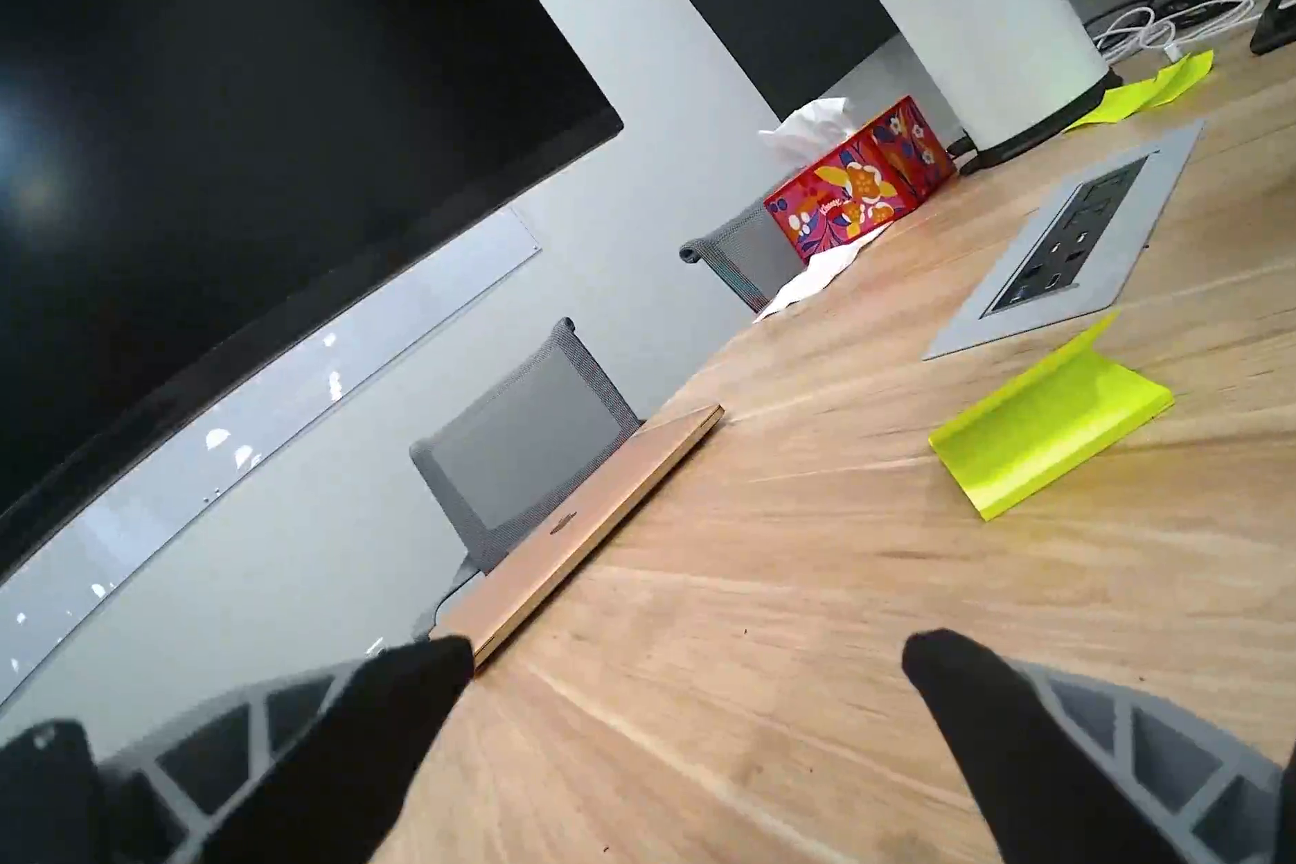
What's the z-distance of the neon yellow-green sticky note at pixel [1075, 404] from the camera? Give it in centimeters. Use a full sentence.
The camera is separated from the neon yellow-green sticky note at pixel [1075, 404] by 24.6 cm.

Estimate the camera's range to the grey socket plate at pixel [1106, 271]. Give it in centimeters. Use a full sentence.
From the lens, the grey socket plate at pixel [1106, 271] is about 32.9 cm away.

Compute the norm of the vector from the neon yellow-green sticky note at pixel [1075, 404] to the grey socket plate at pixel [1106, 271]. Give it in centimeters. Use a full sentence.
The vector from the neon yellow-green sticky note at pixel [1075, 404] to the grey socket plate at pixel [1106, 271] has a length of 13.3 cm.

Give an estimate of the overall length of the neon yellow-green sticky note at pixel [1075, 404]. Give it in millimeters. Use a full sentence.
A ruler laid along the neon yellow-green sticky note at pixel [1075, 404] would read about 77 mm.

